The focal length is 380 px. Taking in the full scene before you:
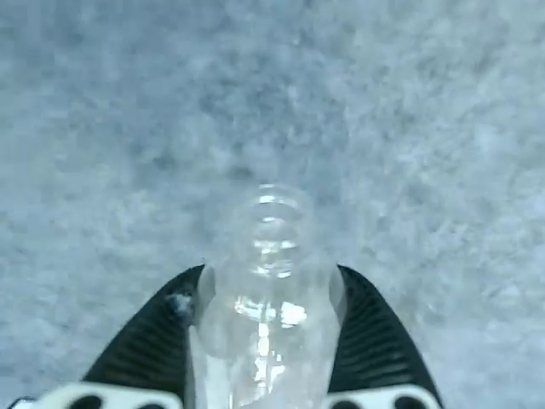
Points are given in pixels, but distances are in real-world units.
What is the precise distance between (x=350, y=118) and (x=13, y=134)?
10.8 cm

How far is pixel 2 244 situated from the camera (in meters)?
0.153

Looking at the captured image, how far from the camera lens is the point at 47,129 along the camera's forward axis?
0.122 meters

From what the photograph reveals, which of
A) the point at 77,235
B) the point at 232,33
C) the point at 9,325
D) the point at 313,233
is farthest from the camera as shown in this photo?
the point at 9,325

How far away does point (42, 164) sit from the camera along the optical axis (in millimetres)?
130

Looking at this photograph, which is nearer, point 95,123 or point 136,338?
point 136,338

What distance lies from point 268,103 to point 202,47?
2.3cm

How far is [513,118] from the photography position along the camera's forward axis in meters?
0.101

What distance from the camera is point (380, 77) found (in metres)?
0.100

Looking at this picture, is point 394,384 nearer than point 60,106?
Yes

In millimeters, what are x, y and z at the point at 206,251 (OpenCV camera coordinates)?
(-28, 17, 141)

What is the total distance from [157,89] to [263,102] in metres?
0.031

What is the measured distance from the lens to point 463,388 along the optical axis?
0.161m

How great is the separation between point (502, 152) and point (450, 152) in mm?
14

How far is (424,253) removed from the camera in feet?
0.414

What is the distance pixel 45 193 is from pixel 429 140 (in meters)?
0.129

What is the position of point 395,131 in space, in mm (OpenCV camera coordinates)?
(32, -20, 107)

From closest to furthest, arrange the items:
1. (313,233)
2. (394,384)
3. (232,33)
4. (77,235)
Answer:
(394,384) < (232,33) < (313,233) < (77,235)

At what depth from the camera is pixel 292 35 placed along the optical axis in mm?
97

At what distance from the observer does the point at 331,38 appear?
3.81 inches

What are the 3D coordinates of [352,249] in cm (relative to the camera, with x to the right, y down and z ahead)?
(2.4, 1.5, 13.0)

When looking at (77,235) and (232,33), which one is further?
(77,235)

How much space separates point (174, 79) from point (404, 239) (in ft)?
0.281
